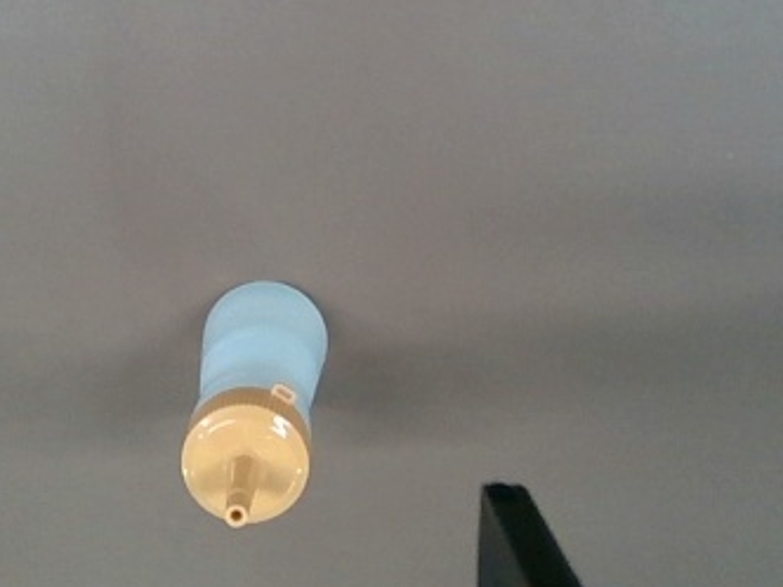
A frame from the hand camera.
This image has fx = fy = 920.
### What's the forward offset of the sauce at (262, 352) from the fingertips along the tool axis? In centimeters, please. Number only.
26.6

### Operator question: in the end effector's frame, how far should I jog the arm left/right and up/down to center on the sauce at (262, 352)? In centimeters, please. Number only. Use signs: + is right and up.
(0.5, -5.7)

